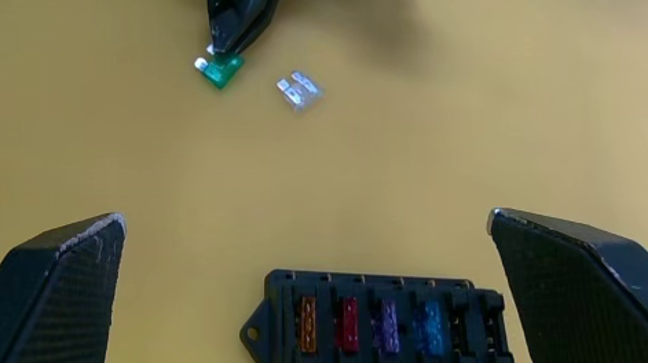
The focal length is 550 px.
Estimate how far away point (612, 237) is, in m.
0.08
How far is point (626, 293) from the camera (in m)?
0.07
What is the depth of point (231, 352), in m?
0.20
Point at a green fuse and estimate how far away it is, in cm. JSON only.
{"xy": [222, 68], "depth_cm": 24.8}
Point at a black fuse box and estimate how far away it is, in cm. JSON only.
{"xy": [332, 338], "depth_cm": 18.8}
